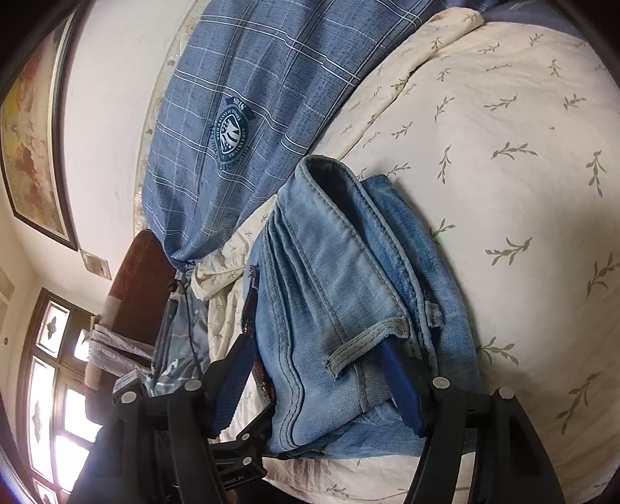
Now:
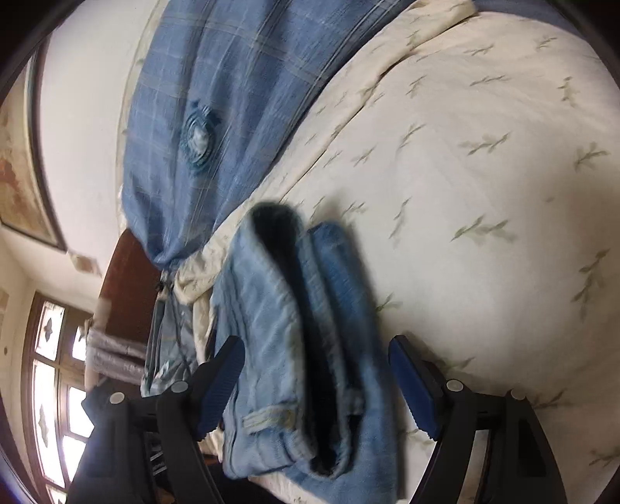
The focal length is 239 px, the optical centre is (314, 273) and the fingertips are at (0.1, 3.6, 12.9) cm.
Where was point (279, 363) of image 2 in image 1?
[361, 291]
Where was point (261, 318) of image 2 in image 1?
[326, 255]
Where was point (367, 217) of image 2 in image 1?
[412, 171]
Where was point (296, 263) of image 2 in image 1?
[353, 205]
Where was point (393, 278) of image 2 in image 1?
[443, 207]
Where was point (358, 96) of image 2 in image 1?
[392, 89]
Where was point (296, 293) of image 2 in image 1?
[357, 229]
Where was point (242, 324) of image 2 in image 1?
[299, 268]
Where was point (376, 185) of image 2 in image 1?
[419, 146]
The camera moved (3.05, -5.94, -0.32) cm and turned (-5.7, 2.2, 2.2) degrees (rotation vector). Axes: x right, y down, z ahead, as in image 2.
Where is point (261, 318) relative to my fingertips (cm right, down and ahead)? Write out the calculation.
Match in image 1: (326, 255)
Lens distortion: small
With the camera's turn undone = (326, 255) rotated by (5.7, -2.2, -2.2) degrees = (316, 231)
Shift in y = 231 - 318 = -87 px
Pixels from centre = 231 - 273 = -42 px
Depth = (focal length * move down - pixels from centre * move ahead) / shift = (239 * (-5.94) - (-42) * (-0.32)) / (-87) = (-1419.66 - 13.44) / (-87) = -1433.1 / (-87) = 16.5 cm
Right of the camera = (x - centre x) * depth / focal length = (261 - 314) * 16.5 / 239 = -3.7 cm
Down from the camera = (y - centre y) * depth / focal length = (318 - 273) * 16.5 / 239 = 3.1 cm
From the fingertips = (right, down, depth) - fingertips = (-3.7, 3.1, 16.5) - (0.1, 3.6, 12.9) = (-3.8, -0.5, 3.6) cm
Between the fingers? no
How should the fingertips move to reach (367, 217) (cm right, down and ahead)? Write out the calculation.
Match in image 1: (412, 171)
Lens distortion: too large to triangulate
Depth: about 15.9 cm
Right of the camera: about 3.7 cm
Down from the camera: about -3.9 cm
From the fingertips = (right, down, depth) - fingertips = (3.7, -3.9, 15.9) - (0.1, 3.6, 12.9) = (3.6, -7.5, 3.0) cm
Between the fingers? no
